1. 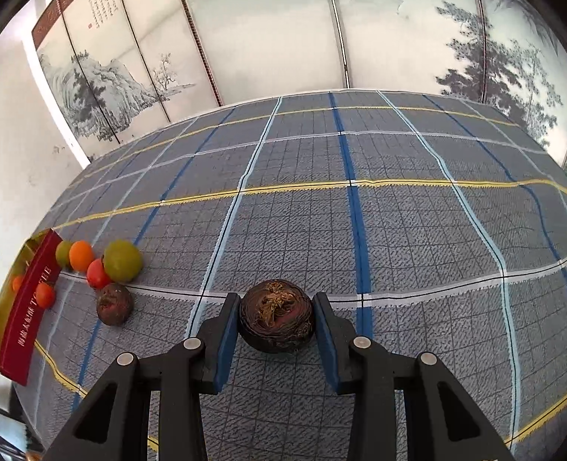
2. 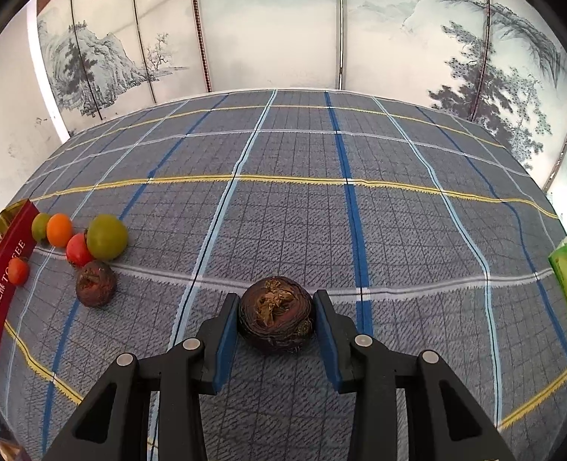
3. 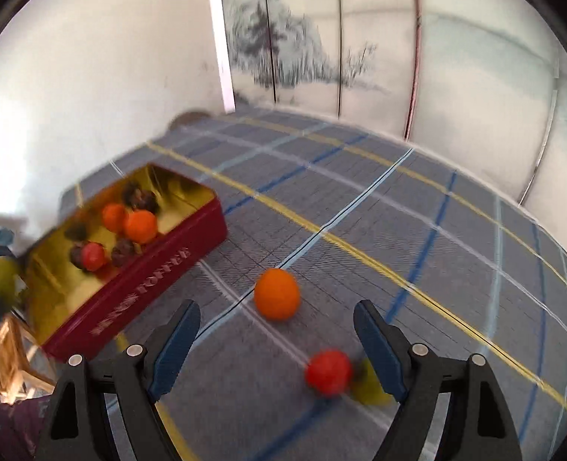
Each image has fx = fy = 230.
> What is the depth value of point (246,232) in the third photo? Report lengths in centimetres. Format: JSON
{"result_cm": 23.8}
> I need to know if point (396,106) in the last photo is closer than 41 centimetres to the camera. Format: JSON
{"result": false}
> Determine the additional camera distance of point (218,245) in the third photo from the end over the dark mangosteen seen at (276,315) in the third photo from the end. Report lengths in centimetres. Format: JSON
{"result_cm": 7.8}
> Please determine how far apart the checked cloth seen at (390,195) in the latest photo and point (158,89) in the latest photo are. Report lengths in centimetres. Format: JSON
{"result_cm": 170.0}
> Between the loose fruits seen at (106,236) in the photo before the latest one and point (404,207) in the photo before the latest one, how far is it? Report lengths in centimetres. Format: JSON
{"result_cm": 23.5}
